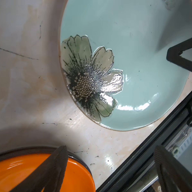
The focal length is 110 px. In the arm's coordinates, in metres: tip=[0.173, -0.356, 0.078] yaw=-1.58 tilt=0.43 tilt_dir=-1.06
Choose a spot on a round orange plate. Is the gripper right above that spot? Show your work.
Round orange plate: at (4, 172)
Going straight down, the gripper lands at: (90, 118)
Gap right in the picture: about -0.095 m
Gap up in the picture: about -0.028 m
Picture right, in the arm's axes = (cos(yaw), sin(yaw)) = (cos(-1.58), sin(-1.58)) = (-0.009, -1.000)
Picture up, in the arm's axes = (-sin(yaw), cos(yaw)) = (1.000, -0.009)
Move = gap right * picture right + gap up * picture up = -0.095 * (-0.009, -1.000) + (-0.028) * (1.000, -0.009) = (-0.027, 0.095) m
Target = tip + move = (0.173, -0.356) + (-0.027, 0.095) = (0.146, -0.261) m
Distance to move = sqrt((-0.027)^2 + 0.095^2) = 0.099 m
Lined up (within 0.02 m)? 0.099 >= 0.02, so no
